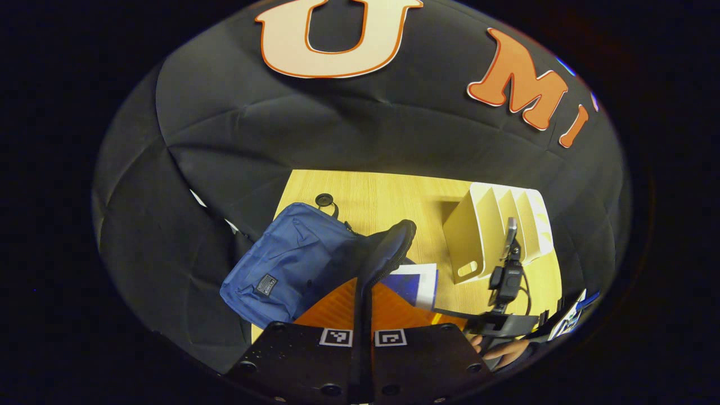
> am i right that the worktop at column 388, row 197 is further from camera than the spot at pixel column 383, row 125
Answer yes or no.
Yes
